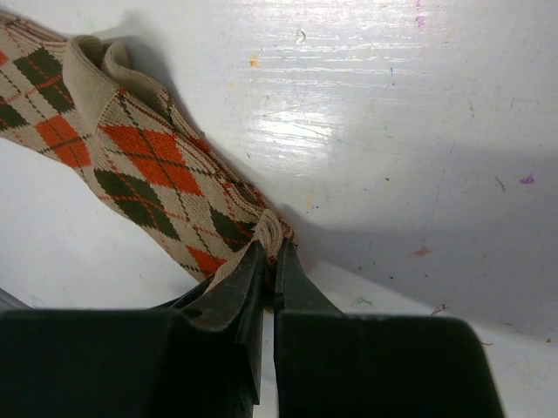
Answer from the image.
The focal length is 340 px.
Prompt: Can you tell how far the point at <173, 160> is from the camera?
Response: 15.9 centimeters

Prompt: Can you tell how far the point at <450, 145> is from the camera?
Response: 10.4 centimeters

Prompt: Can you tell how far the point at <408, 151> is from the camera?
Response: 11.1 centimeters

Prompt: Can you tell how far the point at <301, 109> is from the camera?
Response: 12.3 centimeters

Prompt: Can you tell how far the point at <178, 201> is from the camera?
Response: 17.2 centimeters

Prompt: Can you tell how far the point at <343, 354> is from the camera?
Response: 3.1 centimeters

